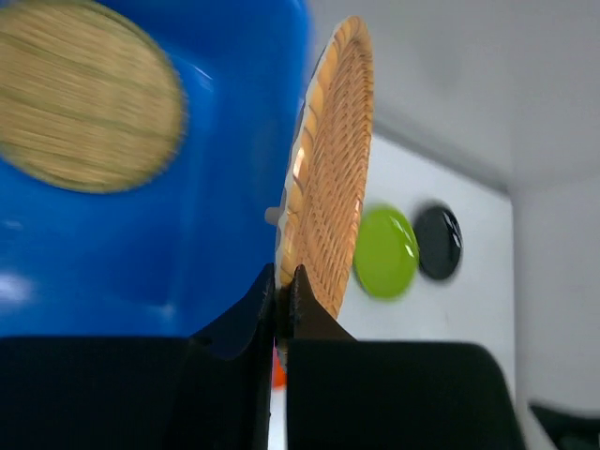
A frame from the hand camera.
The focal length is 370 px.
Could you estimate how far the blue plastic bin at x=216, y=187 is from the camera in meters? Number only.
Answer: 0.385
How far is the tan woven plate at x=328, y=187 from where the picture was taken in meters? Number only.
Answer: 0.175
distance from camera to the point at x=330, y=104 in meters? Number only.
Answer: 0.148
what is distance of the point at x=86, y=117 to the camera
(in meters) Number only.
Answer: 0.330
Determine the additional camera distance of the point at x=546, y=365 over the point at x=364, y=181. (in meters) Number only.
Answer: 0.596
How far is the point at x=257, y=159 from me, looking through this camera in meters? Number only.
Answer: 0.335
Looking at this photo, would you say the point at x=463, y=166 is nearer to the camera than the point at x=44, y=190? Return a boolean.
Answer: false
Work out how far the point at x=463, y=166 is from the tan woven plate at x=328, y=187. (in meters) Number only.
Answer: 0.691
